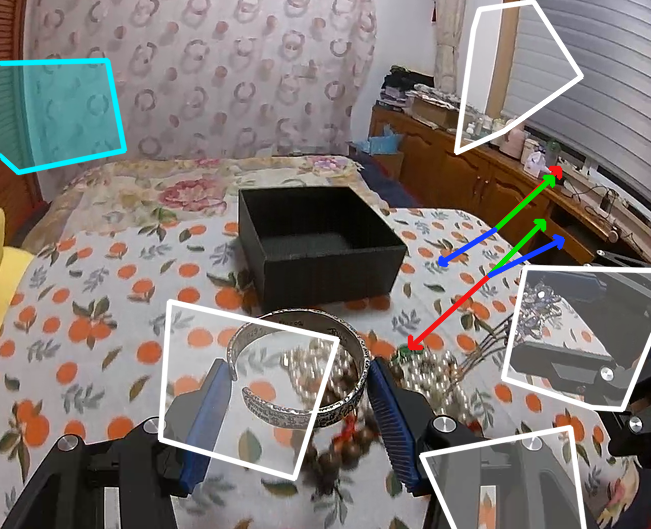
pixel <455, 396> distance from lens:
8.2 inches.
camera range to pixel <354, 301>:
11.3 inches.
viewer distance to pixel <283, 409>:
4.0 inches.
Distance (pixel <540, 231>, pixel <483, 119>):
36.0 inches.
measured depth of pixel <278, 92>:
73.3 inches.
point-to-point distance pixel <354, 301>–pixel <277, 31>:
80.9 inches.
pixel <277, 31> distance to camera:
62.6 inches.
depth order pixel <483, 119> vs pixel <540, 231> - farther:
Pixel <483, 119>.
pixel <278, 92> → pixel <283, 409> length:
85.0 inches.
